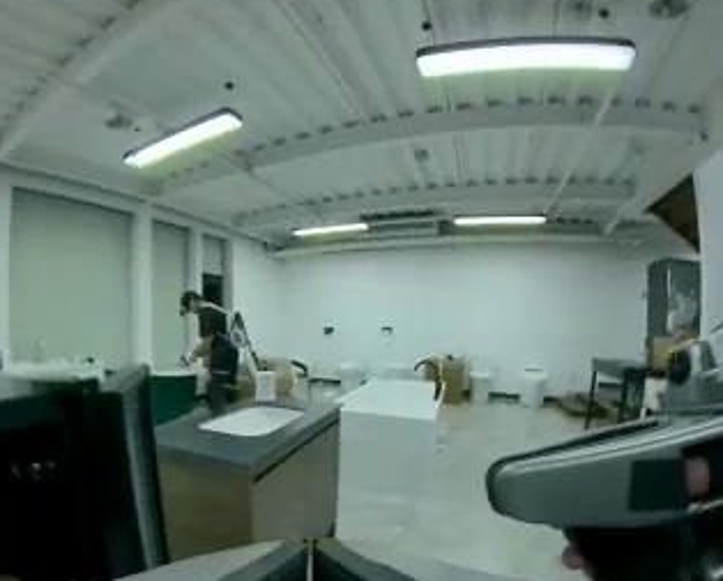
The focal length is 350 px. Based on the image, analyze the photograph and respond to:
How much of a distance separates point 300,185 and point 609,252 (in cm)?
461.8

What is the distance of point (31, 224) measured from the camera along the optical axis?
2662 millimetres

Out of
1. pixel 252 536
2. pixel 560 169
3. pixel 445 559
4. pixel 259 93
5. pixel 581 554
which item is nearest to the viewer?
pixel 581 554

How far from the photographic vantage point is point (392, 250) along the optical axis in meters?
5.891

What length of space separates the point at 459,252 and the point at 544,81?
3371mm

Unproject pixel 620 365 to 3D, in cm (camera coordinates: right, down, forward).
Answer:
(254.0, 60.7, 302.6)

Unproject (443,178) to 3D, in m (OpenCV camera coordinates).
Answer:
(1.029, -1.410, 4.444)

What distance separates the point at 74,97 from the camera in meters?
2.079

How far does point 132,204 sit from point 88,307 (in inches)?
58.40

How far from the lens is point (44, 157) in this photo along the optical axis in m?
2.631

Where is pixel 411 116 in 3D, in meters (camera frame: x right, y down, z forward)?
(0.455, -1.537, 3.061)

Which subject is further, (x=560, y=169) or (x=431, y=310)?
(x=431, y=310)

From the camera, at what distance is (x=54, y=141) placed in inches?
99.57

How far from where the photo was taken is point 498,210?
4.993m

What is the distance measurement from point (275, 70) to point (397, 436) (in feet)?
8.852

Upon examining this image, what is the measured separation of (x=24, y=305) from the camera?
2491mm

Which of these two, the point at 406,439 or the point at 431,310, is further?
the point at 431,310

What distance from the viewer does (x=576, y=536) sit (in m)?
0.134

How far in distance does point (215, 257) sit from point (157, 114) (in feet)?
9.903

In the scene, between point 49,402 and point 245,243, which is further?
point 245,243

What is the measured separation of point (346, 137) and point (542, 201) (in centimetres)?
260.1

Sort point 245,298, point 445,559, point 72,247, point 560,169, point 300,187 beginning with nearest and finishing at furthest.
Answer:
point 445,559, point 72,247, point 560,169, point 300,187, point 245,298

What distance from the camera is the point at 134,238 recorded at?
3999 mm
